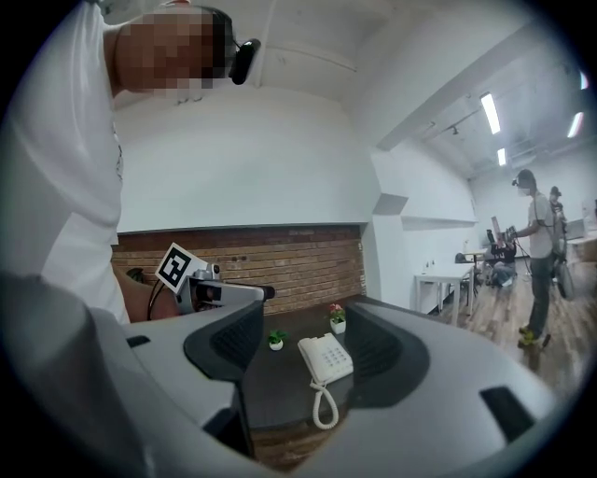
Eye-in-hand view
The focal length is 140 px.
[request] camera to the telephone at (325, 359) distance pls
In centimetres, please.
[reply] The telephone at (325, 359) sits about 41.3 centimetres away.
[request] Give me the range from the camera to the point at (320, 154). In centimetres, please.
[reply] Approximately 114.9 centimetres.
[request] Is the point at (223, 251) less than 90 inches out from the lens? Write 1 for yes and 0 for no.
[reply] 1
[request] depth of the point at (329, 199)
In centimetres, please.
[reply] It's about 110.8 centimetres away.
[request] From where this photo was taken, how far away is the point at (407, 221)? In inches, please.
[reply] Looks like 58.6 inches.
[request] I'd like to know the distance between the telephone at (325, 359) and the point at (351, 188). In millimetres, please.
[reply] Somewhere around 1229 millimetres.
